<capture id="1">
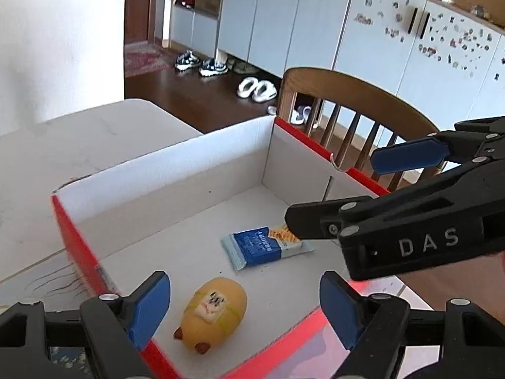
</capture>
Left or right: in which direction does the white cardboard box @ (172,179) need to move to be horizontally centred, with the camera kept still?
Right.
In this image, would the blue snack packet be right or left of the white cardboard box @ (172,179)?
Right.
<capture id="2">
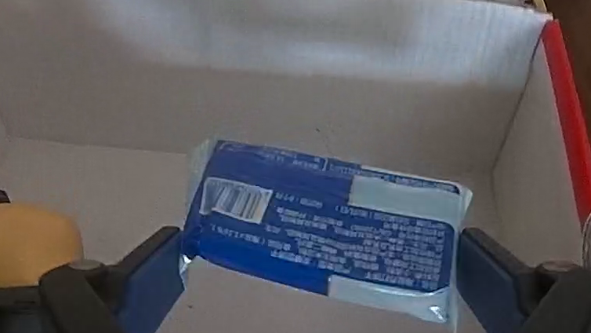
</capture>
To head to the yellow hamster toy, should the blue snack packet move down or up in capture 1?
Down.
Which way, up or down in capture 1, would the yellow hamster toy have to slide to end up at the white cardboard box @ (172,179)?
Up.
